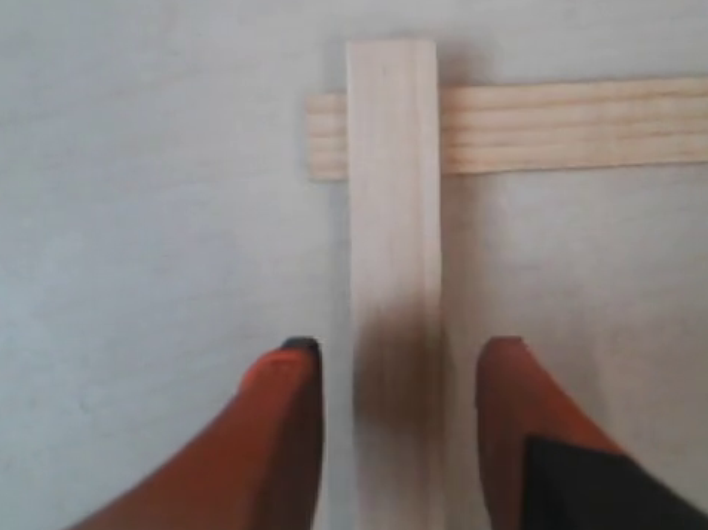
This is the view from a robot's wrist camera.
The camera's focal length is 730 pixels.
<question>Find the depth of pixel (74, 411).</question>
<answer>About 15.9 centimetres.</answer>
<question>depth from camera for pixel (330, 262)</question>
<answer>About 15.8 centimetres.</answer>
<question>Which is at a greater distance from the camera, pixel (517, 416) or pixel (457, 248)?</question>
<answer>Pixel (457, 248).</answer>
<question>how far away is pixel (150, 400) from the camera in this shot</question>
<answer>About 15.9 centimetres.</answer>
